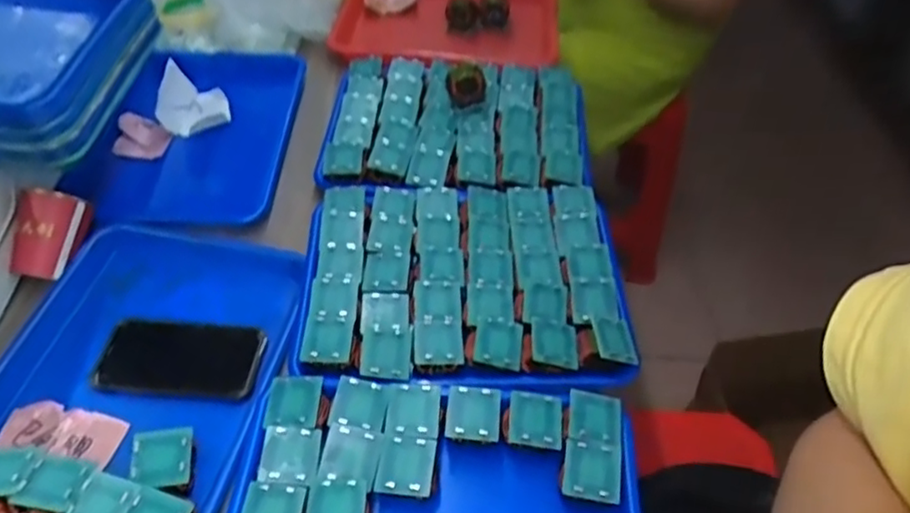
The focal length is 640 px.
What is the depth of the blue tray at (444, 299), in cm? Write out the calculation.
Opposite edges: (294, 353), (637, 353)
Real size across the view ≈ 36.0 cm
Size in pixels = 637 - 294 = 343 px
Depth = focal length · real size / size in pixels = 640 · 36.0 / 343 = 67.2 cm
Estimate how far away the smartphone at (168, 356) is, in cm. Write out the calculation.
Opposite edges: (100, 358), (258, 368)
Real size across the view ≈ 15.3 cm
Size in pixels = √((258 - 100)² + (368 - 358)²) = 158 px
Depth = focal length · real size / size in pixels = 640 · 15.3 / 158 = 62.0 cm
